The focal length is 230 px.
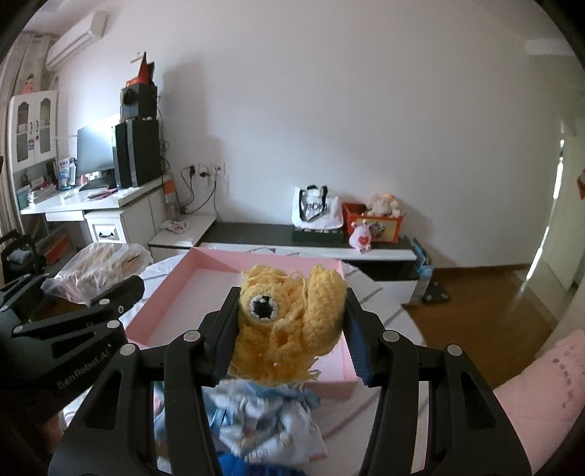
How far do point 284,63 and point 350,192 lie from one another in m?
0.962

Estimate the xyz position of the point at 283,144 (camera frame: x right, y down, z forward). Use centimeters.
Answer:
(-3.6, -56.6, 132.7)

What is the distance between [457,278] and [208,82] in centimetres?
262.8

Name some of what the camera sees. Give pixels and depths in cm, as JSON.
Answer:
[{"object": "yellow crochet toy", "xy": [293, 315], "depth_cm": 9.7}]

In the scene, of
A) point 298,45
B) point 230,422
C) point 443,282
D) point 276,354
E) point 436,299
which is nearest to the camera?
point 276,354

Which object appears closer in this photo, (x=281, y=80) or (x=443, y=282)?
(x=281, y=80)

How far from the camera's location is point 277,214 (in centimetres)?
152.1

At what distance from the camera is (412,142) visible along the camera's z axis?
4.225ft

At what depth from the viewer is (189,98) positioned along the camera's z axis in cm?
118.2

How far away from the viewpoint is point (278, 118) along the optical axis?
125.8 cm

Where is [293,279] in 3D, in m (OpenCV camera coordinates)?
(0.002, 0.022, 0.111)

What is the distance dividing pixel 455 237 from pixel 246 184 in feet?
5.834

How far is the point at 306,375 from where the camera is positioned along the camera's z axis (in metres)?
0.100

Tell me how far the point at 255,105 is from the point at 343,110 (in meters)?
0.545

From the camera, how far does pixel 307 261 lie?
0.432 m

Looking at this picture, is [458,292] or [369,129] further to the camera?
[458,292]

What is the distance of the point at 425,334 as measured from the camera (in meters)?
1.170

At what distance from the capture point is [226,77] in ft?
3.716
